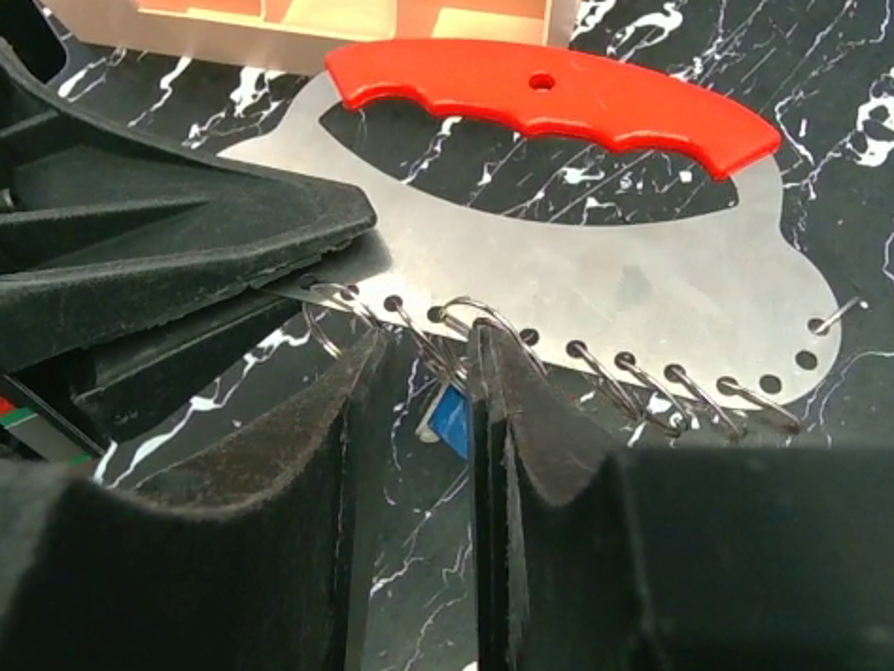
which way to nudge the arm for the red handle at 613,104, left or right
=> right
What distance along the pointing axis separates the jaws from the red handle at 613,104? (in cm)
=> 6.0
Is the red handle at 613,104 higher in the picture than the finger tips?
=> yes
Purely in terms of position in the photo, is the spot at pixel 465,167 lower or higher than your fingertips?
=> higher
